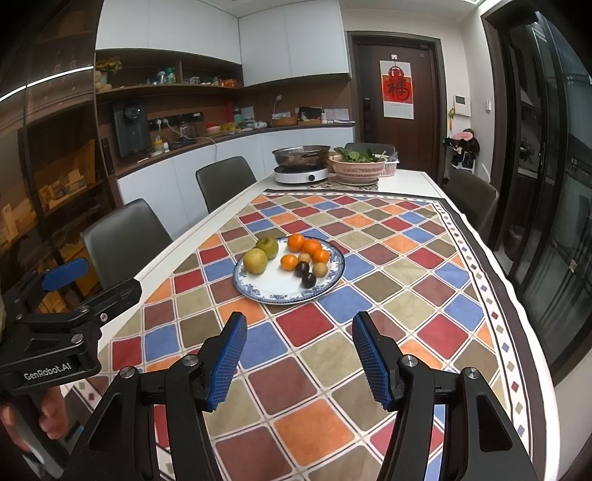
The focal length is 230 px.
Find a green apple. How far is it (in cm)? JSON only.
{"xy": [268, 244], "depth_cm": 46.4}
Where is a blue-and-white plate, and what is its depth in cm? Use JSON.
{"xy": [276, 286], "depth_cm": 41.0}
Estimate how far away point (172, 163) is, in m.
1.078
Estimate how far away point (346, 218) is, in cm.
62.7
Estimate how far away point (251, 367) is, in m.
0.276
